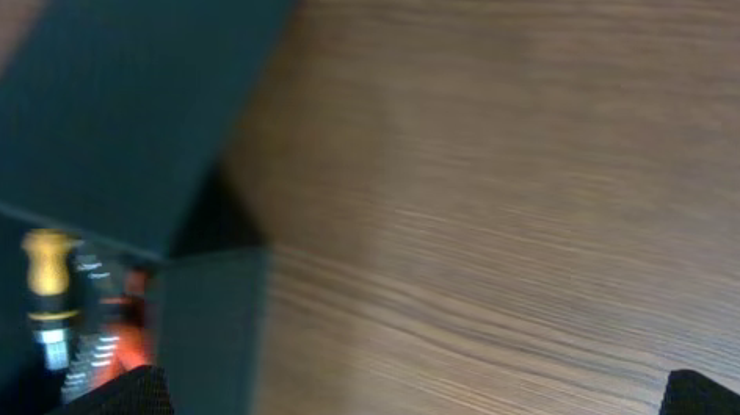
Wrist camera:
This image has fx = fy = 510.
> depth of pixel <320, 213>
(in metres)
The camera is 0.305 metres from pixel <320, 213>.
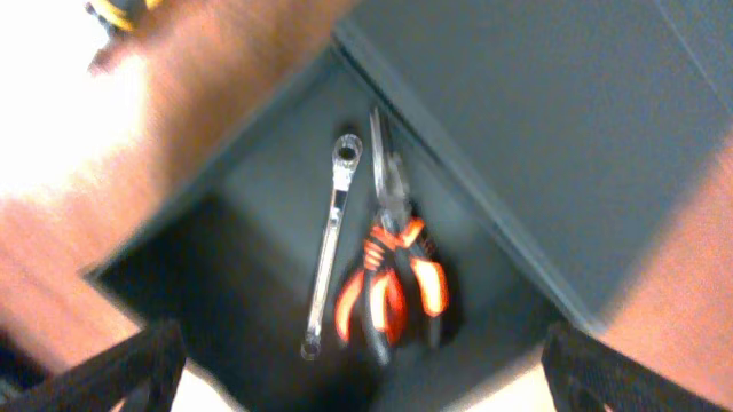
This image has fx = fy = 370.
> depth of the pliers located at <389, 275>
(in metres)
The camera is 0.261 metres from the pliers located at <389, 275>.
